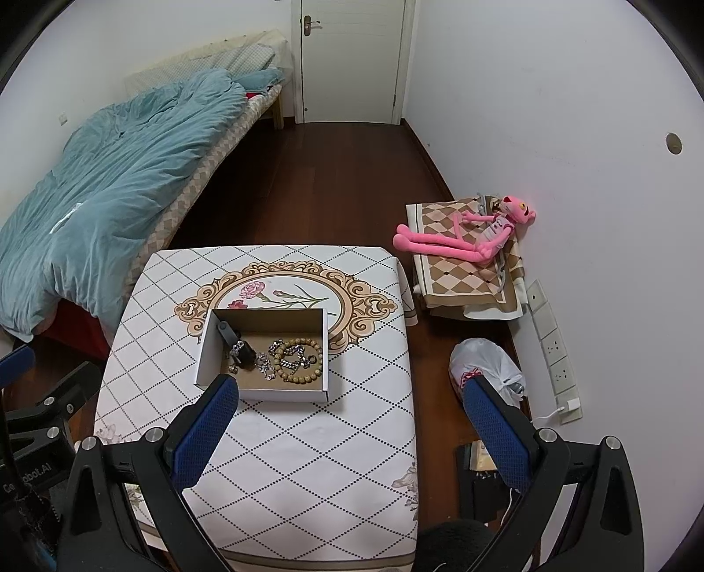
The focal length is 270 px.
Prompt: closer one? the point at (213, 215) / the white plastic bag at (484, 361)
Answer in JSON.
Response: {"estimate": "white plastic bag at (484, 361)"}

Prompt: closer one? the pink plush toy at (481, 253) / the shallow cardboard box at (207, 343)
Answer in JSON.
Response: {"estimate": "shallow cardboard box"}

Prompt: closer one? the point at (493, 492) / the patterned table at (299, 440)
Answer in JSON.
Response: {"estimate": "patterned table at (299, 440)"}

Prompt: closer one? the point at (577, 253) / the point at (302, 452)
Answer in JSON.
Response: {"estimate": "point at (302, 452)"}

